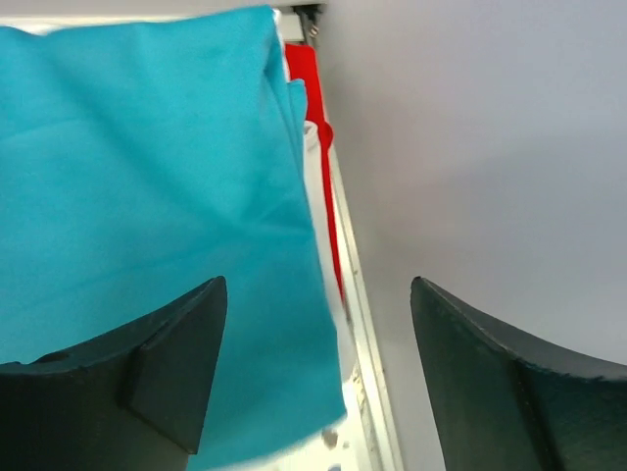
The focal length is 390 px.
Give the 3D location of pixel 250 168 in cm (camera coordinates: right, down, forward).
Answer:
(-3.4, -3.5, 18.5)

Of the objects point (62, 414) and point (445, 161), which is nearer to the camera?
point (62, 414)

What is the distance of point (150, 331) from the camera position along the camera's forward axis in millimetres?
92

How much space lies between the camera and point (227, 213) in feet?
0.60

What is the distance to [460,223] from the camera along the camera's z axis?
0.22 metres

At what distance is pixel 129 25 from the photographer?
185 mm

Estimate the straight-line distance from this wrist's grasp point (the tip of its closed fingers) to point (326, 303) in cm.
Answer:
4.4

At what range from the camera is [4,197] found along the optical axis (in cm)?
14.9

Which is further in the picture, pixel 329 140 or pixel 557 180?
pixel 329 140

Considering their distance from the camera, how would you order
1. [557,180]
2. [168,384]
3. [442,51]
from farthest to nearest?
[442,51], [557,180], [168,384]

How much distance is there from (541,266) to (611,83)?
3.03 inches

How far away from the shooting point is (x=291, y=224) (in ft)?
0.61

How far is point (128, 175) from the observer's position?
0.17 meters

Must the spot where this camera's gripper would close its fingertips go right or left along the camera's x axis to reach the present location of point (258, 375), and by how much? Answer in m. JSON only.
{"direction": "left", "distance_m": 0.028}

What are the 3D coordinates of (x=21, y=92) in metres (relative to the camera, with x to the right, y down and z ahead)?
(-0.126, -0.062, 0.159)

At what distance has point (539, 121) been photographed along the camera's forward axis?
0.523ft

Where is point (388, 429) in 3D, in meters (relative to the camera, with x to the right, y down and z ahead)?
(0.053, 0.148, 0.303)

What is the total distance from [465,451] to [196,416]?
0.07m

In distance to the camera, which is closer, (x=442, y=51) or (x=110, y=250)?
(x=110, y=250)

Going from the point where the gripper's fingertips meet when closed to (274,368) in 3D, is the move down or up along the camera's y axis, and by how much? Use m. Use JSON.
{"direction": "down", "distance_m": 0.042}

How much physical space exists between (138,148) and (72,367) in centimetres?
13.4

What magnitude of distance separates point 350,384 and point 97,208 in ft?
0.70

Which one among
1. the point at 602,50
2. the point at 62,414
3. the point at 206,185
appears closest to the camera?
the point at 62,414

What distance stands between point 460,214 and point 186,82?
15.9 centimetres

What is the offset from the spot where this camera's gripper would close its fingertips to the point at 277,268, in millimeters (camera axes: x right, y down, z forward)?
(-20, -5, 38)

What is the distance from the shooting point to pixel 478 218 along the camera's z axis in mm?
203

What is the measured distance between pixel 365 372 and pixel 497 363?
0.24 meters
